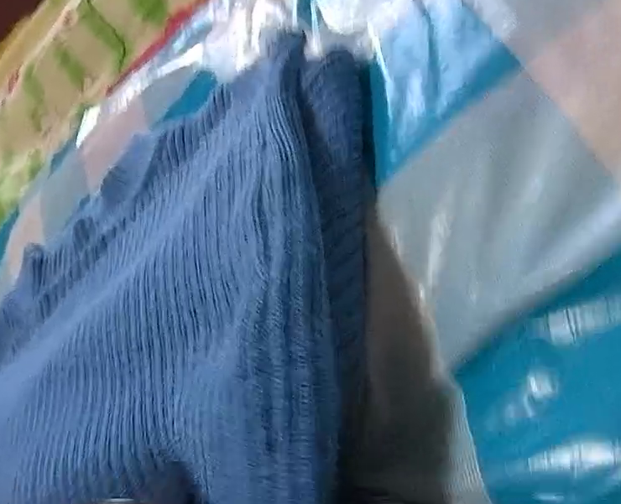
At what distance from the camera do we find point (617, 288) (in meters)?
0.112

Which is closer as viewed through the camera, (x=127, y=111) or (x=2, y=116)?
(x=127, y=111)

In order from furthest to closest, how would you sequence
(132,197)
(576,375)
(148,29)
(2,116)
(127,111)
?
1. (2,116)
2. (148,29)
3. (127,111)
4. (132,197)
5. (576,375)

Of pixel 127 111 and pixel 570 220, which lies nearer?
pixel 570 220

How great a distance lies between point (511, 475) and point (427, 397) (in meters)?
0.027

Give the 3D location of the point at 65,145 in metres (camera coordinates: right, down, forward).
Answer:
(-0.171, -0.079, 0.417)

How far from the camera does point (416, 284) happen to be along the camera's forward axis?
0.144 m

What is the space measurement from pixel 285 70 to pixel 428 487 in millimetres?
125

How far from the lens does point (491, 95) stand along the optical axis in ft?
0.498

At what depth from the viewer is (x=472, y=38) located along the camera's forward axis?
16.7 centimetres

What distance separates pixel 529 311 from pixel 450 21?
9.8 centimetres

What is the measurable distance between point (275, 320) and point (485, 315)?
4.5 centimetres

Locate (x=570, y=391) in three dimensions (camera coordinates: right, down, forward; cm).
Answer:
(5.0, 2.5, 11.1)

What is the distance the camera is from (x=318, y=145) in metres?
0.169

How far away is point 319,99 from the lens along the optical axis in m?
0.181

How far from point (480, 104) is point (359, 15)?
0.289ft

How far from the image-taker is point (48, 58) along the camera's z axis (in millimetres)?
511

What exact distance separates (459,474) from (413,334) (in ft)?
0.112

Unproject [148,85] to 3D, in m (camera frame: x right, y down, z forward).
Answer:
(-0.093, -0.099, 0.351)

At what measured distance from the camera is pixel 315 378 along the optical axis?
11.2 cm

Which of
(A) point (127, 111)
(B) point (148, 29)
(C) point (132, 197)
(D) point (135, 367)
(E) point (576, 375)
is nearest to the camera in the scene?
(E) point (576, 375)

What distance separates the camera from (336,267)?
0.140m

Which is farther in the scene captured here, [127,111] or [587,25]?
[127,111]
